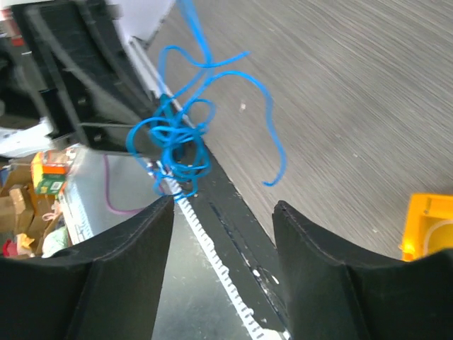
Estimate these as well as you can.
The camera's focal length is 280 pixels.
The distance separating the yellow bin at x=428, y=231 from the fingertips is 24.8 centimetres.
